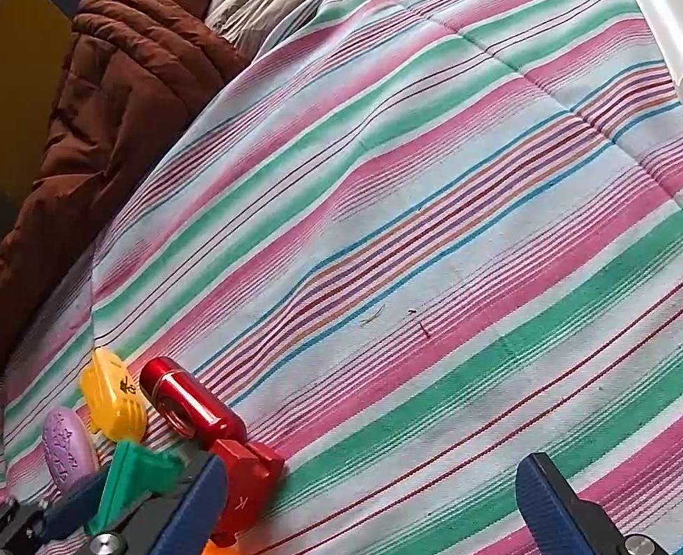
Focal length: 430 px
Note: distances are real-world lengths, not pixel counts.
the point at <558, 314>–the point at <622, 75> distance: 14.8 cm.
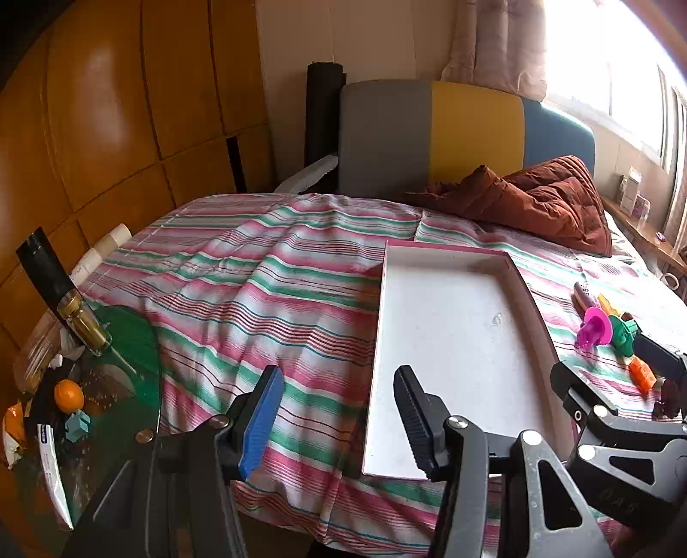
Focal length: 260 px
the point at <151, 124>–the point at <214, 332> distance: 86.8 cm.
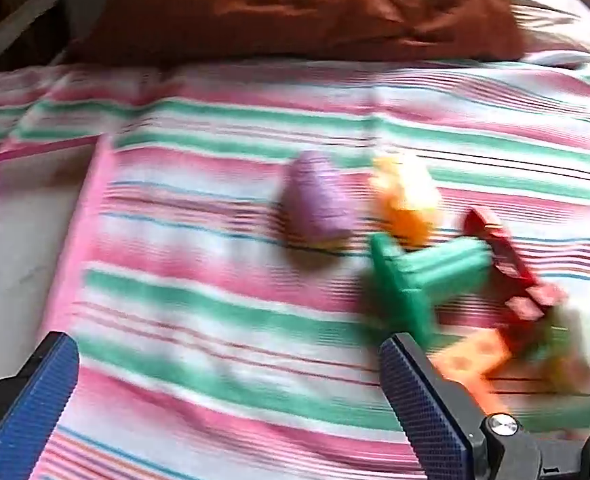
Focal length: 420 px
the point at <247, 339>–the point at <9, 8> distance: 158.7 cm.
